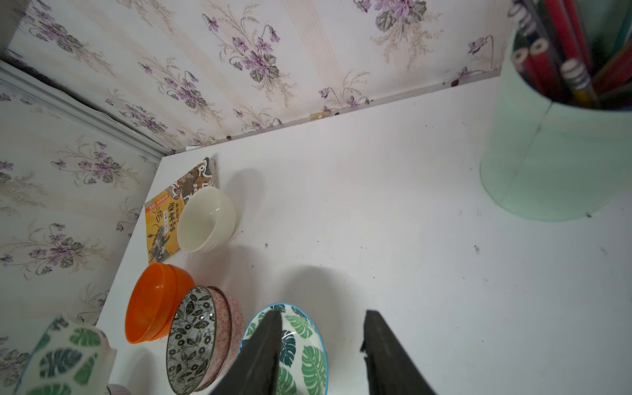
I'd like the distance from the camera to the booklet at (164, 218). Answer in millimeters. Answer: 546 millimetres
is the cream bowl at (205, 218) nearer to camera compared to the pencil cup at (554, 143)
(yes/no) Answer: no
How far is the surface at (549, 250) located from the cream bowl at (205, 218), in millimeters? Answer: 503 millimetres
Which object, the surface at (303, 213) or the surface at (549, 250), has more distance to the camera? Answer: the surface at (303, 213)
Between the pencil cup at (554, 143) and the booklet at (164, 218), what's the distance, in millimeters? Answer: 668 millimetres
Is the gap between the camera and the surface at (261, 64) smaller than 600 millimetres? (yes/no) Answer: yes
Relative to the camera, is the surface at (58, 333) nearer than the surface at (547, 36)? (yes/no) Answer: no
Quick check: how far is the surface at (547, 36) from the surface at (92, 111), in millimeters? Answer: 859 millimetres
